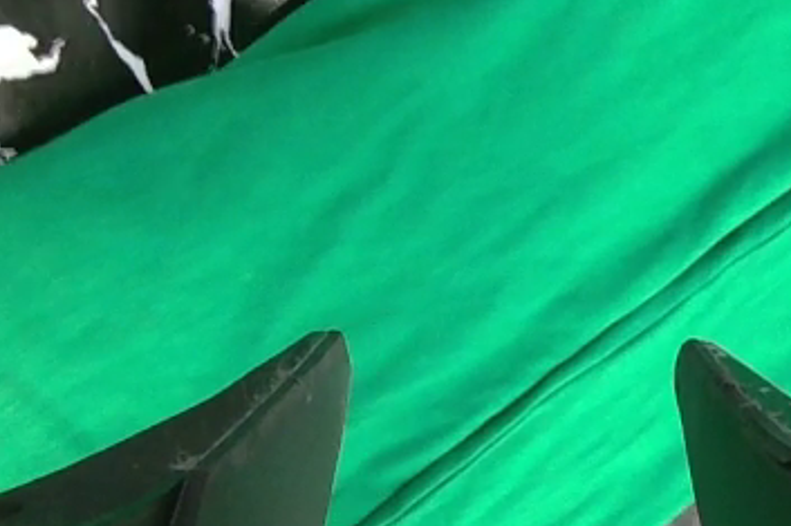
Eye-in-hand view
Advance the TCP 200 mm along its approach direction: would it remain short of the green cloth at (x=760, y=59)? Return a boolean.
false
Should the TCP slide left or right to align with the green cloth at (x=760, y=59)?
right
